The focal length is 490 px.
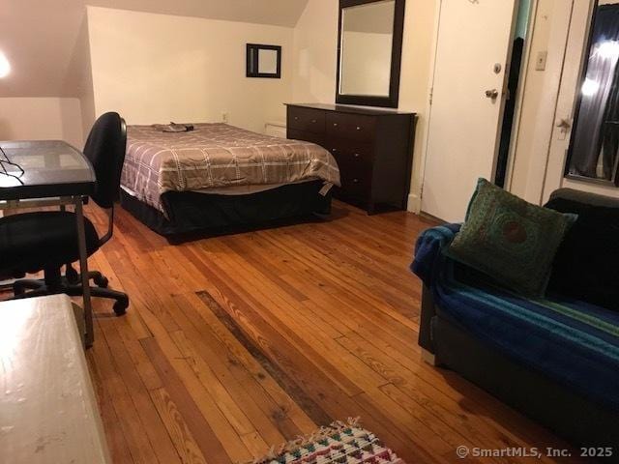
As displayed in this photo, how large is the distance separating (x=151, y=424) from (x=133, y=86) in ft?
15.0

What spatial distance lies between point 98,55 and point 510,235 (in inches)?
188

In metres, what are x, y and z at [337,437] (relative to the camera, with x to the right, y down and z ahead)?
(0.09, 0.70, 1.68)

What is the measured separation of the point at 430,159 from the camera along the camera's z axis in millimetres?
4297

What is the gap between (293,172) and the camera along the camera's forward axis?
3.94m

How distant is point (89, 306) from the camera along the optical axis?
217cm

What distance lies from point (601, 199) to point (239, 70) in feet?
16.0

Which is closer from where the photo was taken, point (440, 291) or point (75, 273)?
point (440, 291)

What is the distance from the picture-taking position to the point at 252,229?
399 centimetres

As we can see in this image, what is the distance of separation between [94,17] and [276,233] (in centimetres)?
313

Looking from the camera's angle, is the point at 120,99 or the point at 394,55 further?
the point at 120,99

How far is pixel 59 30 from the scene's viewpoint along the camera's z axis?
5133 millimetres

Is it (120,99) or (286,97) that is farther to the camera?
(286,97)

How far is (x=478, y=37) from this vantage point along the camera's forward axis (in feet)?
12.0

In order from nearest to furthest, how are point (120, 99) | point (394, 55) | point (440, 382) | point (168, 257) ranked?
point (440, 382) < point (168, 257) < point (394, 55) < point (120, 99)

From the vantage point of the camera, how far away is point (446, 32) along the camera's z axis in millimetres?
3947

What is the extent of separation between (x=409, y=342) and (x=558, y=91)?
6.28 feet

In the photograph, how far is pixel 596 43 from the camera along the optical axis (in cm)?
278

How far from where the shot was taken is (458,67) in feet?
12.7

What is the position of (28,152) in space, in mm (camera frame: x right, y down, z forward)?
(-1353, -384, 2367)

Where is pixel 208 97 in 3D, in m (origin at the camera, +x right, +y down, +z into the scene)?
(-1.21, -1.62, 5.89)

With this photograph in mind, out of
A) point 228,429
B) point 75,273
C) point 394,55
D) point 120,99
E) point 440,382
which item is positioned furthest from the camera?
point 120,99

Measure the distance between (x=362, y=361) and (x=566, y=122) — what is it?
203 centimetres
